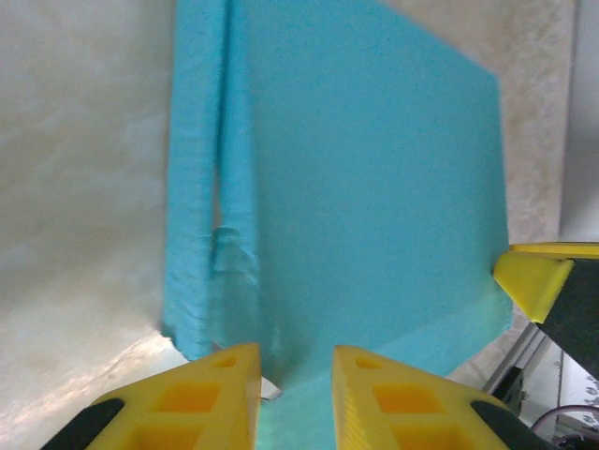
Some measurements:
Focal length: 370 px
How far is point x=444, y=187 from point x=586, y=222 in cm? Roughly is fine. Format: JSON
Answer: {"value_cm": 48}
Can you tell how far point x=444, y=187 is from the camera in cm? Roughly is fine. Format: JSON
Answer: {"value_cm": 18}
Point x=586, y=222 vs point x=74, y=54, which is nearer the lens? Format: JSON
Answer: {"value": "point x=74, y=54"}
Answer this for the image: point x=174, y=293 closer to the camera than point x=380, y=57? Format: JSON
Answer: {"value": true}
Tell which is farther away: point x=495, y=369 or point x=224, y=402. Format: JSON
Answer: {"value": "point x=495, y=369"}
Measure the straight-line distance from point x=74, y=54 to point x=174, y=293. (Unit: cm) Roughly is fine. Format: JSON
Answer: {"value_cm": 8}
